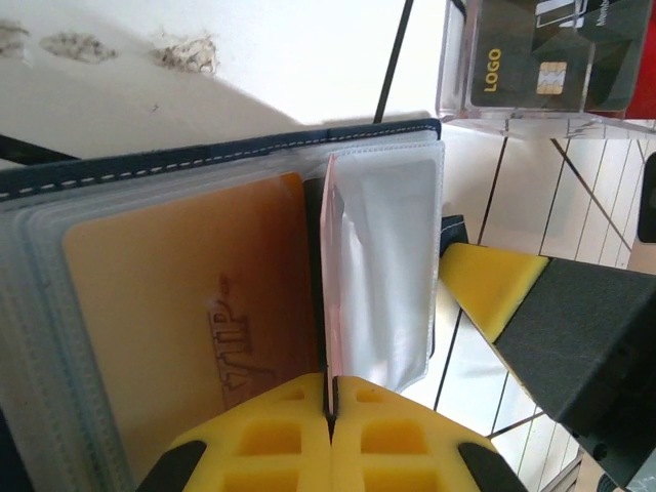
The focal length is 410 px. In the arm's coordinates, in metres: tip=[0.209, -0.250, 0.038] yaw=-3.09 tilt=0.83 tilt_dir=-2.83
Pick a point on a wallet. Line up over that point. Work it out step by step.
Wallet: pixel (180, 281)
Where the gripper would land: (284, 368)
Offset right in the image ~ -0.024 m
Offset up in the image ~ 0.029 m
Image right, in the arm's axes = (cos(yaw), sin(yaw)) = (cos(-3.09), sin(-3.09)) = (-0.999, -0.052)
Image up, in the arm's axes = (-sin(yaw), cos(yaw)) = (0.052, -0.999)
Move = offset right * image right + offset up * image up = -0.024 * (-0.999, -0.052) + 0.029 * (0.052, -0.999) = (0.025, -0.028) m
Target = tip + move = (0.209, -0.250) + (0.025, -0.028) = (0.234, -0.278) m
Length of the move = sqrt(0.025**2 + (-0.028)**2) = 0.038 m
Lined up before moving (within 0.02 m)? 0.038 >= 0.02, so no
